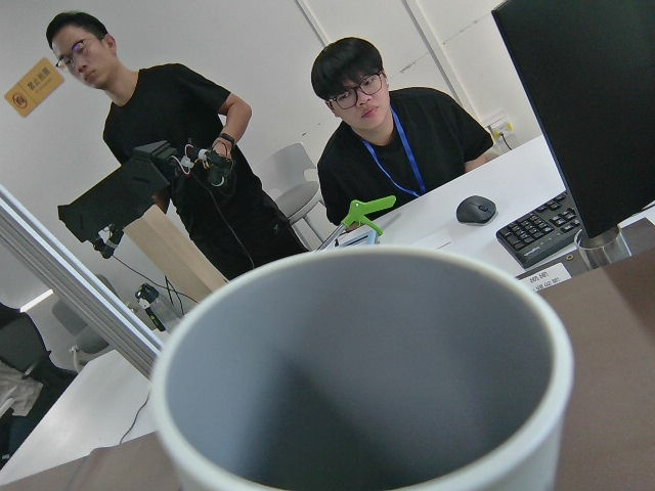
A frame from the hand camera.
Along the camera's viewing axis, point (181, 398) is 0.102 m out.
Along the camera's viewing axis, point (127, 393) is 1.470 m out.
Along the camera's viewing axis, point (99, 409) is 1.490 m out.
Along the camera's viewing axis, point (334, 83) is 1.246 m out.
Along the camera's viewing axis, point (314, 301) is 0.137 m out.
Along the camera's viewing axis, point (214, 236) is 1.828 m out.
